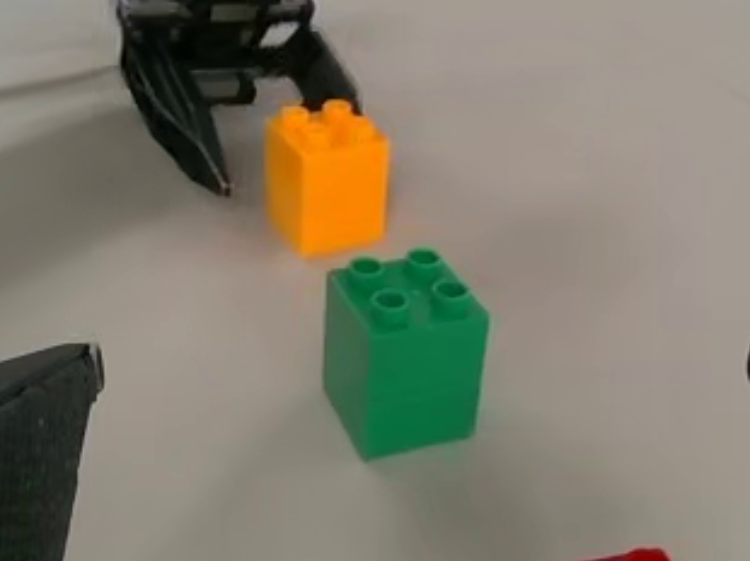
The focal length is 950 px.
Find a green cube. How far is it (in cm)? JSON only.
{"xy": [405, 320], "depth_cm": 22.2}
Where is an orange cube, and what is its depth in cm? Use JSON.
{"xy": [330, 158], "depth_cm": 30.4}
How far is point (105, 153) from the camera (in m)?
0.38
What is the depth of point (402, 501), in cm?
22.7
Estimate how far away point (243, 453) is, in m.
0.24
